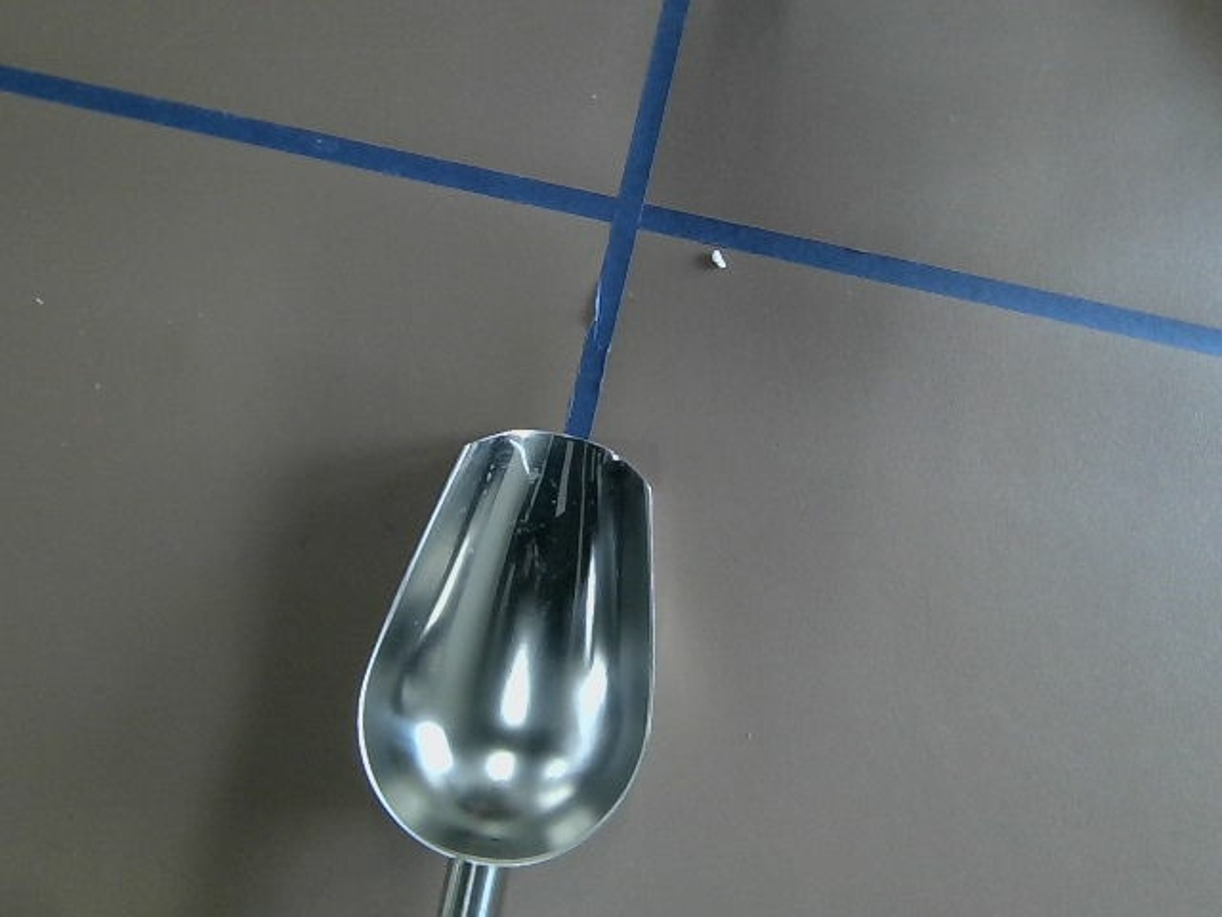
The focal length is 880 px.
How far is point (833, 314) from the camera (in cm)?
34.3
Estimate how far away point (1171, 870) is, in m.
0.34
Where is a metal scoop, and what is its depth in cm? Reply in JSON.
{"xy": [506, 660], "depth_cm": 31.5}
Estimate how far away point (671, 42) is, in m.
0.35
